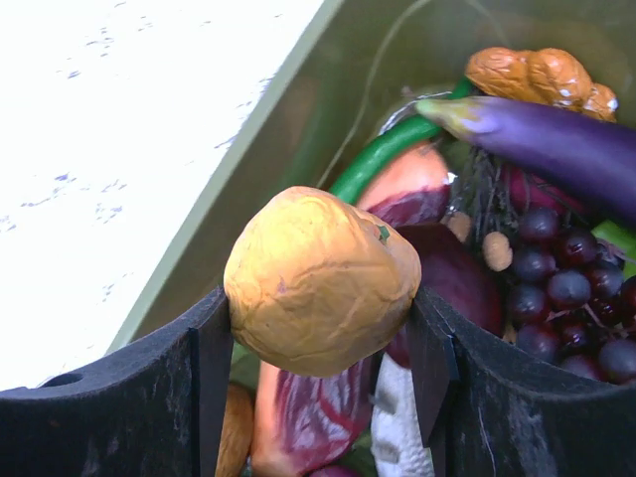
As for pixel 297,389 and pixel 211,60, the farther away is pixel 211,60.
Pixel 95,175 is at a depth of 38.5 cm.
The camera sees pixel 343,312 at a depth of 11.6 cm.
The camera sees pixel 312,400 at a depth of 29.1 cm.
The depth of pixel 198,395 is 10.0 cm.
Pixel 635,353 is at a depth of 18.3 cm.
